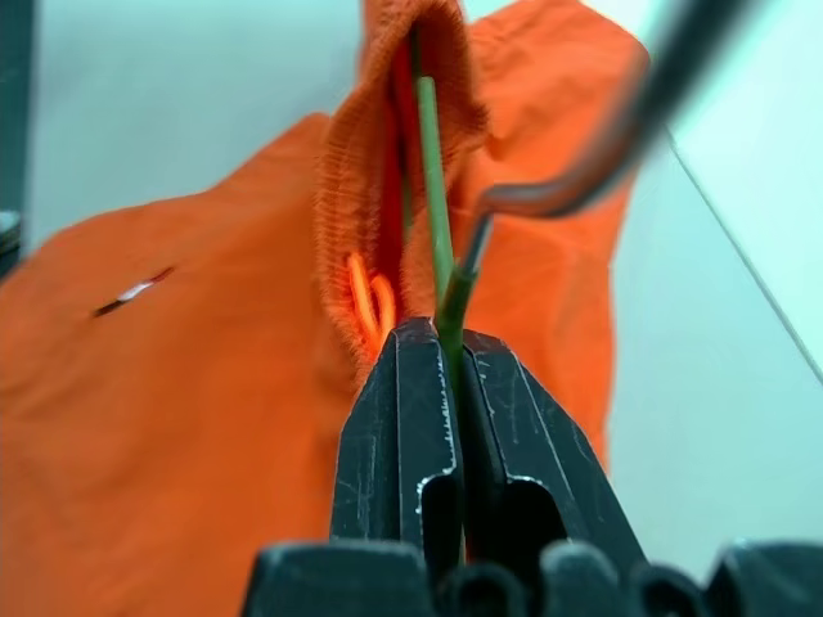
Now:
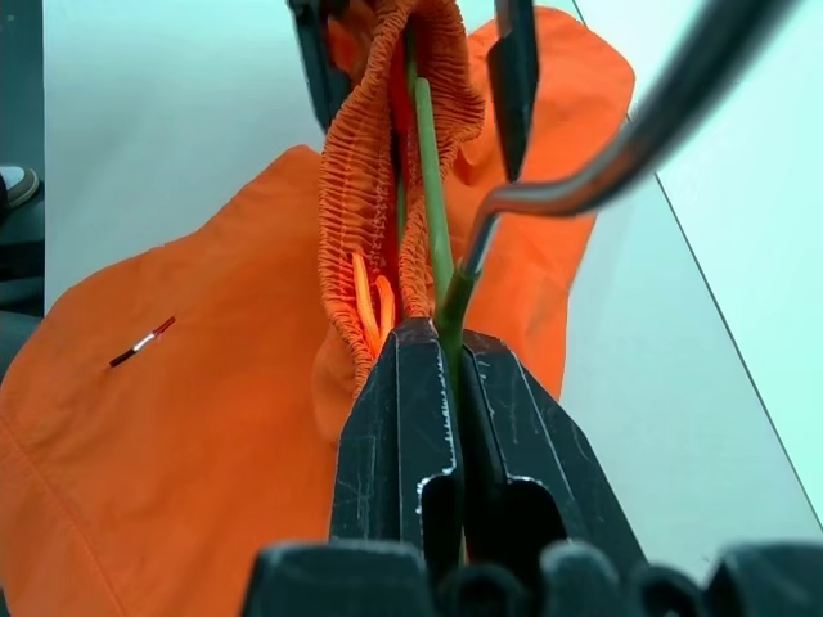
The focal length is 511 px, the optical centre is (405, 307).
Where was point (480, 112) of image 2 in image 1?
moved
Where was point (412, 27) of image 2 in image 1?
moved
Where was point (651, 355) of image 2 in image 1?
[691, 332]
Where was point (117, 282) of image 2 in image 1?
[114, 231]
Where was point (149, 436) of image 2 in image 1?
[138, 390]
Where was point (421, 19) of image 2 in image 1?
moved
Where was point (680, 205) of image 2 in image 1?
[707, 186]
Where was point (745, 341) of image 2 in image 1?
[790, 319]
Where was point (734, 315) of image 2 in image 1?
[776, 294]
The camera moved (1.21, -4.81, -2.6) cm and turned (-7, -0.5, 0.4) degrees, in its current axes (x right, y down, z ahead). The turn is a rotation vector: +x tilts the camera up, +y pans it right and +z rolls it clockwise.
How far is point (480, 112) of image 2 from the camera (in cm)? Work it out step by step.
Match in image 1: it moved, so can't triangulate
Estimated depth: about 15.8 cm
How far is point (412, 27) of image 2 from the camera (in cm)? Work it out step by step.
Match in image 1: it moved, so can't triangulate
Estimated depth: about 14.7 cm
